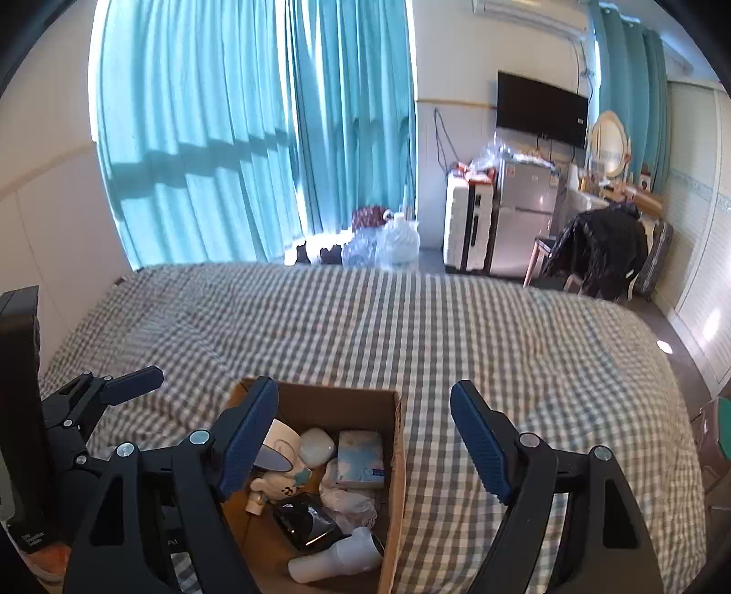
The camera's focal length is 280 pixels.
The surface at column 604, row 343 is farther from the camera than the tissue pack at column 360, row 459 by 9.5 cm.
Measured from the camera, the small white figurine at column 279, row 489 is 25.5 cm away.
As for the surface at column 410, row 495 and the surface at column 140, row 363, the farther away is the surface at column 140, row 363.
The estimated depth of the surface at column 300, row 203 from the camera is 217.0 cm.
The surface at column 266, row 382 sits 10.7 cm from the camera.
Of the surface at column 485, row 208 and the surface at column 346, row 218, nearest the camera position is the surface at column 485, row 208.
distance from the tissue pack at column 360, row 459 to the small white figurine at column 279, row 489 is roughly 10.0 cm
